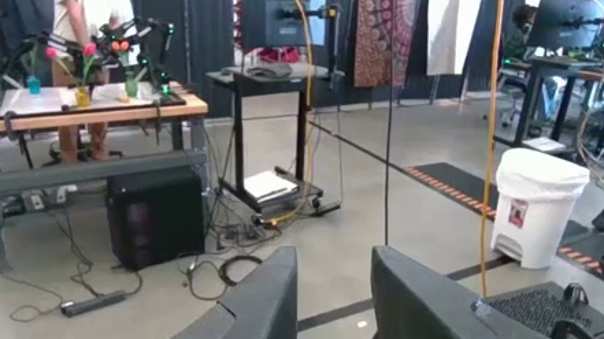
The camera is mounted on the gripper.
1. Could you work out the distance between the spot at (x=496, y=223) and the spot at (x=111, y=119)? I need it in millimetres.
Approximately 2309 millimetres.
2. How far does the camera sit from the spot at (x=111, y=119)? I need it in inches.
It's 88.8 inches away.
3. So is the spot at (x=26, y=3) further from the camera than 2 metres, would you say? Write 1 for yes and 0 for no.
1
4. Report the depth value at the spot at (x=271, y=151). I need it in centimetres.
The depth is 403.2 centimetres.
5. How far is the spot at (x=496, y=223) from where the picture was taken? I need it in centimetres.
About 274.5 centimetres from the camera.
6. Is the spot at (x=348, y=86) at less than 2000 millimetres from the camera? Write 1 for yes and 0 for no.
0
